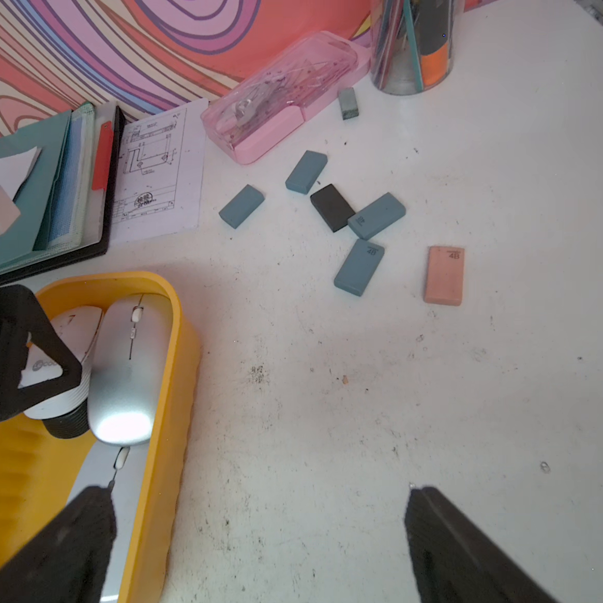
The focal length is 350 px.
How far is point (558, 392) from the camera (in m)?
0.234
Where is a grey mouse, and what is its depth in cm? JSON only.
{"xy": [136, 324], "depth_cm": 26.9}
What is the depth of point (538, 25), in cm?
38.7
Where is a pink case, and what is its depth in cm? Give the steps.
Pixel: (267, 106)
Endpoints: (217, 144), (352, 42)
Span in pixels = sqrt((352 - 217)^2 + (144 - 42)^2) = 169 px
Physical span: about 20.4 cm
Depth = focal length * physical span / span in pixels = 350 * 20.4 / 169 = 42.2 cm
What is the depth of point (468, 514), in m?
0.218
